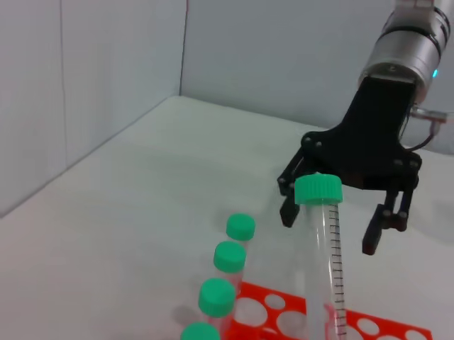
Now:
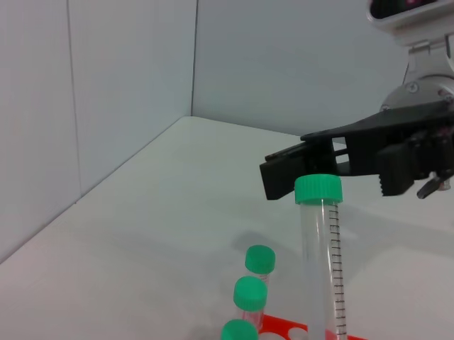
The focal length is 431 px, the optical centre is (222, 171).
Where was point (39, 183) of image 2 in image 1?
[25, 152]
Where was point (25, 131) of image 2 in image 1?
[12, 99]
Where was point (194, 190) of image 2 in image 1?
[180, 168]
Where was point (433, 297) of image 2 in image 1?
[405, 275]
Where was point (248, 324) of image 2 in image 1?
[226, 282]
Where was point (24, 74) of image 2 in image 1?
[13, 41]
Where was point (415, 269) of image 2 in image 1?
[390, 248]
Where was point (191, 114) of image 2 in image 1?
[180, 93]
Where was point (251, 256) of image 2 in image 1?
[231, 224]
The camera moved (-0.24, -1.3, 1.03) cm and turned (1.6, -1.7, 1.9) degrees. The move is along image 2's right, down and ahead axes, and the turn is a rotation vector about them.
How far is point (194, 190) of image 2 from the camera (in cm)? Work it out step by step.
In image 1: (180, 168)
Lens distortion: small
Without the rotation = (180, 168) rotated by (-1.6, 1.7, -1.9) degrees = (193, 181)
Disparity in y = 181 - 190 = -9 px, too small to triangulate
Depth ~ 60.4 cm
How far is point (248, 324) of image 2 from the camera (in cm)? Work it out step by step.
In image 1: (226, 282)
Lens distortion: small
Without the rotation = (226, 282) rotated by (-1.6, 1.7, -1.9) degrees = (243, 295)
Disparity in y = 295 - 324 = -29 px
Pixels from centre = 295 - 171 = 124 px
Depth = (focal length * move down - pixels from centre * move ahead) / disparity = (431 * (-1.3) - 124 * 1.03) / (-29) = (-560.3 - 127.72) / (-29) = -688.02 / (-29) = 23.7 cm
